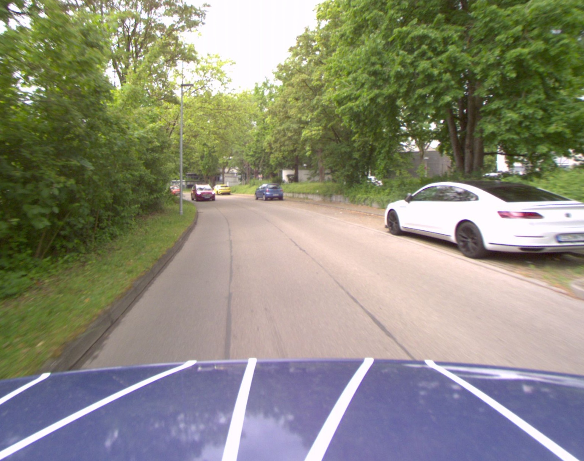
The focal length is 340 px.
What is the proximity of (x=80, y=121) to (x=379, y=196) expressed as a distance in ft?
51.2

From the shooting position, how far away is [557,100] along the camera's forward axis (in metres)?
11.3

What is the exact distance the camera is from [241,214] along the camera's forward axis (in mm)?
18195

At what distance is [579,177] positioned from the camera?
10085 mm

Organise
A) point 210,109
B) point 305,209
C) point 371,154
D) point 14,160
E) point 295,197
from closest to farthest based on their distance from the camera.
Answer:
point 14,160 → point 305,209 → point 371,154 → point 210,109 → point 295,197

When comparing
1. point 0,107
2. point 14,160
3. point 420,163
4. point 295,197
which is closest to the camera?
point 0,107

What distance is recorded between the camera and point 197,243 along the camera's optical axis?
10015 mm

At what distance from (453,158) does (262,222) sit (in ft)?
39.4

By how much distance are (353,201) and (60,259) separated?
663 inches

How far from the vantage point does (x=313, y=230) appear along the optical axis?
11670mm

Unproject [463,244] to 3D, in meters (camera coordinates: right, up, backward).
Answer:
(3.14, -0.22, -6.97)

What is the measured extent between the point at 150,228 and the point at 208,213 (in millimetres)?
8918

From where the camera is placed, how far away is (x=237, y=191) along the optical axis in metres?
49.6

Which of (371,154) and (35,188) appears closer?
(35,188)

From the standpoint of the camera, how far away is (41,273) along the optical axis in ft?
16.5

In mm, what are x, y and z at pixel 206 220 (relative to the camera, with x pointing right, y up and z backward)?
(-4150, 506, -16041)

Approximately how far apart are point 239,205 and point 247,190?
22.5 m

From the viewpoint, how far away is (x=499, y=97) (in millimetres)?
10797

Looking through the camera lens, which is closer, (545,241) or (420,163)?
(545,241)

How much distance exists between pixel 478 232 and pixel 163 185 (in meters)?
15.3

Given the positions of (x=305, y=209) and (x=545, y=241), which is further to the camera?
(x=305, y=209)

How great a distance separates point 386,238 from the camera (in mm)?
9798

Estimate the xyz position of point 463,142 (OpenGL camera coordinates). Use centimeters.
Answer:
(760, 404, -1625)
